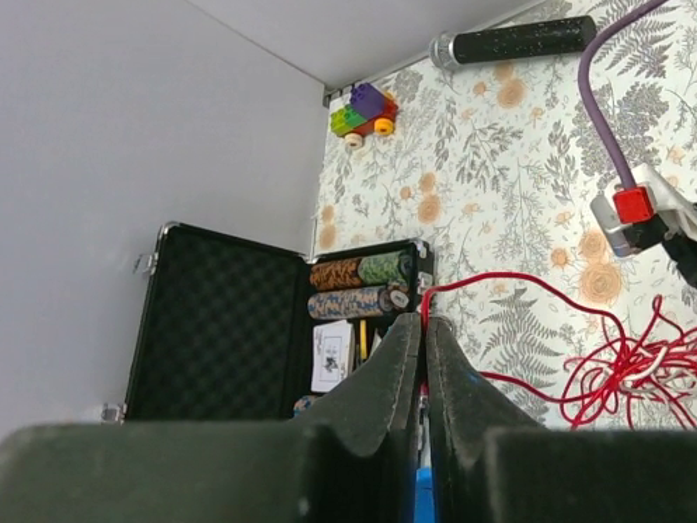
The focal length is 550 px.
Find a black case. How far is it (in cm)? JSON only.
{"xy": [223, 349], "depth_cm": 72.2}
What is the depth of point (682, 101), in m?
0.555
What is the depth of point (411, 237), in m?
0.747
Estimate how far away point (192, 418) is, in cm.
68.2
